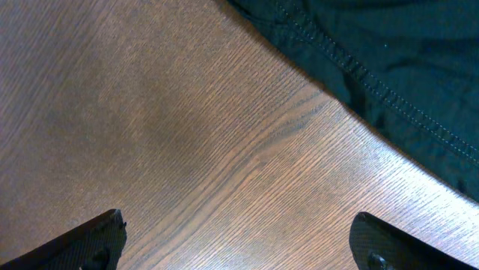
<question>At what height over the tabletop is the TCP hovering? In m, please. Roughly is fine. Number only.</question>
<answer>0.11</answer>
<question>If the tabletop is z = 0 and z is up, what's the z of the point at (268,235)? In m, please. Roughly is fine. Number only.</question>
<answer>0.00</answer>
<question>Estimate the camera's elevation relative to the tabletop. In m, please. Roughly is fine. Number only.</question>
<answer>0.19</answer>
